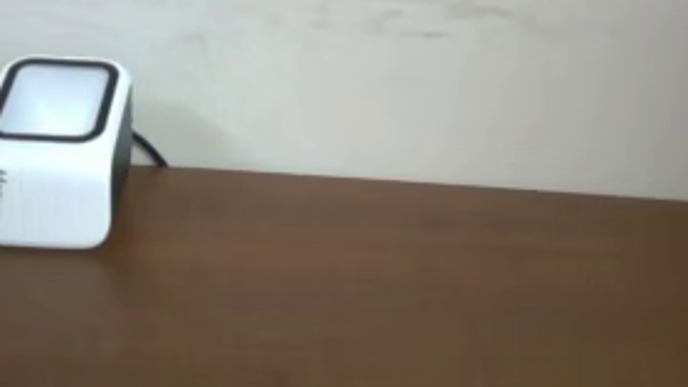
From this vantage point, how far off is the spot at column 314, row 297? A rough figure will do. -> 0.47 meters
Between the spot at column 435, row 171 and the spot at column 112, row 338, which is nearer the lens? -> the spot at column 112, row 338
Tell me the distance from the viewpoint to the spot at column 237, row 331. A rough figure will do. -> 0.43 meters
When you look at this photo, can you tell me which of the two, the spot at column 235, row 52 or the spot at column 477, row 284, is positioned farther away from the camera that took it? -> the spot at column 235, row 52
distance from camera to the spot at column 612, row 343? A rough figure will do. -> 0.45 meters
